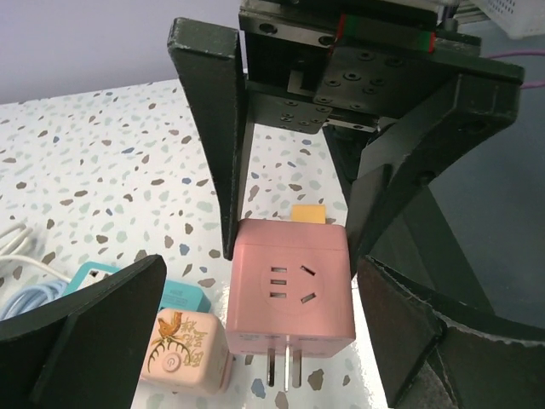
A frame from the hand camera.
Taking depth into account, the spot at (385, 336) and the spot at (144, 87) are 708 mm apart.
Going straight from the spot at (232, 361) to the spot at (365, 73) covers 312 mm.
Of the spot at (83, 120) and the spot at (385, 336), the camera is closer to the spot at (385, 336).
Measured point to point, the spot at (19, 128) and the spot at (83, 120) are 124 mm apart.
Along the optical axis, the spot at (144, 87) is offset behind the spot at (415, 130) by 553 mm.
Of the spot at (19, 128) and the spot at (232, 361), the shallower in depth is the spot at (232, 361).
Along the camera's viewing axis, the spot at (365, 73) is 114 mm out.
